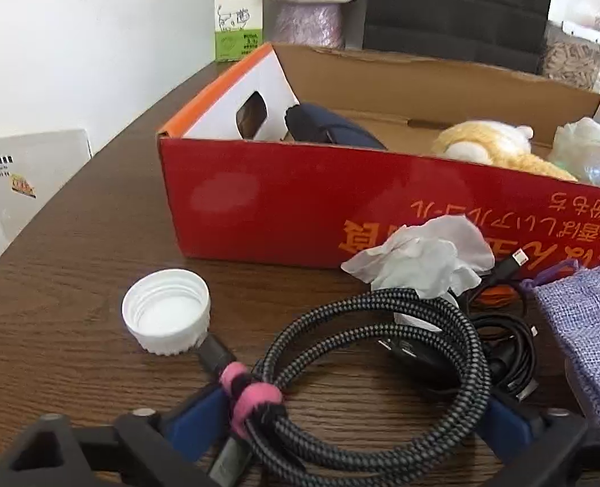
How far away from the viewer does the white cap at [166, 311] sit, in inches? 7.0 in
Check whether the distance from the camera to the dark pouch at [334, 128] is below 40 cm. yep
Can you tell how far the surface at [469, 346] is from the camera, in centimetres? 12.7 cm
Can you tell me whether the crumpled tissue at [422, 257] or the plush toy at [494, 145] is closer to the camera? the crumpled tissue
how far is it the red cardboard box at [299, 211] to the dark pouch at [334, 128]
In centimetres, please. 7.2 cm
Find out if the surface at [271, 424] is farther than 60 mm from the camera yep
